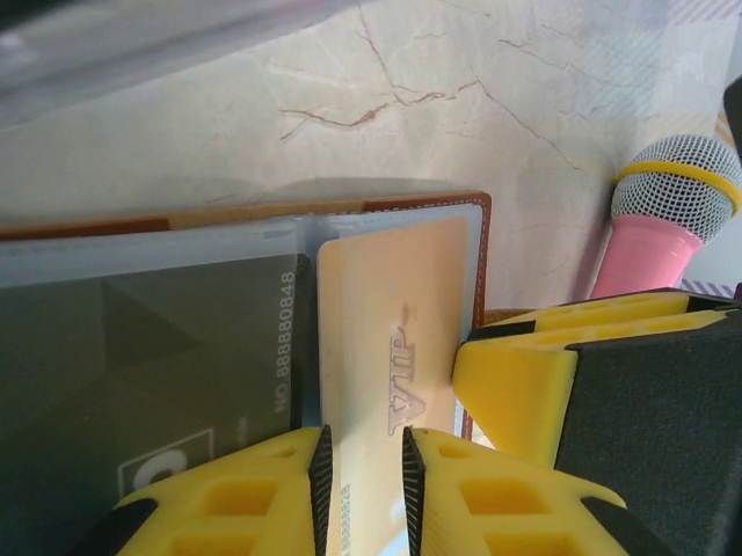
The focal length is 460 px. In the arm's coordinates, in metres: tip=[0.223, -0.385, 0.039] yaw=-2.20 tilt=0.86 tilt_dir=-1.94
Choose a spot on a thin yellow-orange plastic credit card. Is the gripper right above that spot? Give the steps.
Thin yellow-orange plastic credit card: at (388, 324)
Spot straight below the gripper: (342, 437)
Offset right in the picture ≈ 0.016 m
Offset up in the picture ≈ 0.021 m
Picture right, in the arm's axes = (cos(yaw), sin(yaw)) = (cos(-2.20), sin(-2.20)) = (-0.589, -0.808)
Picture up, in the arm's axes = (-sin(yaw), cos(yaw)) = (0.808, -0.589)
Move = offset right · picture right + offset up · picture up = 0.016 · (-0.589, -0.808) + 0.021 · (0.808, -0.589) = (0.008, -0.025) m
Goal = tip + move = (0.223, -0.385) + (0.008, -0.025) = (0.231, -0.410) m
Length of the move = √(0.008² + (-0.025)²) = 0.026 m
Lined up (within 0.02 m)? 0.026 ≥ 0.02, so no
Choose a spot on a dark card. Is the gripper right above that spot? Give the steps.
Dark card: at (151, 372)
Spot straight below the gripper: (342, 437)
Offset right in the picture ≈ -0.036 m
Offset up in the picture ≈ 0.029 m
Picture right, in the arm's axes = (cos(yaw), sin(yaw)) = (cos(-2.20), sin(-2.20)) = (-0.589, -0.808)
Picture up, in the arm's axes = (-sin(yaw), cos(yaw)) = (0.808, -0.589)
Move = offset right · picture right + offset up · picture up = -0.036 · (-0.589, -0.808) + 0.029 · (0.808, -0.589) = (0.045, 0.012) m
Goal = tip + move = (0.223, -0.385) + (0.045, 0.012) = (0.268, -0.373) m
Length of the move = √(0.045² + 0.012²) = 0.047 m
Lined up (within 0.02 m)? 0.047 ≥ 0.02, so no
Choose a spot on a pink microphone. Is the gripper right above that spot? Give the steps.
Pink microphone: at (655, 232)
Spot straight below the gripper: (342, 437)
Offset right in the picture ≈ 0.177 m
Offset up in the picture ≈ 0.025 m
Picture right, in the arm's axes = (cos(yaw), sin(yaw)) = (cos(-2.20), sin(-2.20)) = (-0.589, -0.808)
Picture up, in the arm's axes = (-sin(yaw), cos(yaw)) = (0.808, -0.589)
Move = offset right · picture right + offset up · picture up = 0.177 · (-0.589, -0.808) + 0.025 · (0.808, -0.589) = (-0.084, -0.158) m
Goal = tip + move = (0.223, -0.385) + (-0.084, -0.158) = (0.139, -0.543) m
Length of the move = √((-0.084)² + (-0.158)²) = 0.179 m
Lined up (within 0.02 m)? 0.179 ≥ 0.02, so no
